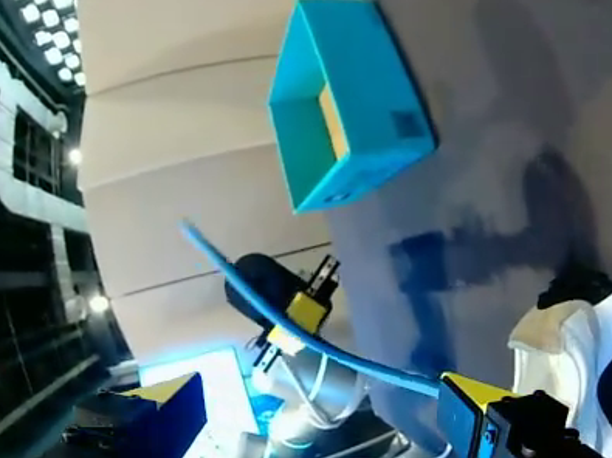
(1) Is the shoe at (575, 344) nearer than 8 cm to the camera or not? (yes/no)
Solution: No.
(2) Which lies at the greater depth: pixel (298, 225) or pixel (333, 153)?
Solution: Pixel (298, 225).
(3) Can you see whether pixel (251, 73) or pixel (543, 102) is farther from the camera?
Solution: Pixel (251, 73).
